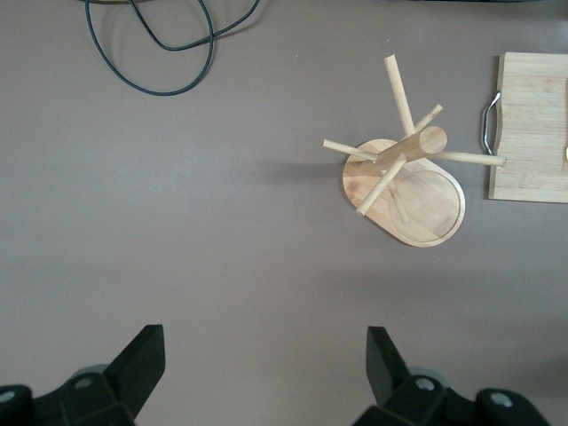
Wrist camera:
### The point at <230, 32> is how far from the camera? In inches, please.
22.9 inches

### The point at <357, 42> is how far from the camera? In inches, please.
22.7 inches

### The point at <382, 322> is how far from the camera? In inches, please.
23.6 inches

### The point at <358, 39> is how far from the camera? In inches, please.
22.7 inches

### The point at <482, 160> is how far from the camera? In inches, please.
13.3 inches

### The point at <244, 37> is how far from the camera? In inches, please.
22.9 inches

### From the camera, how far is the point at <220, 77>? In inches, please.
23.1 inches

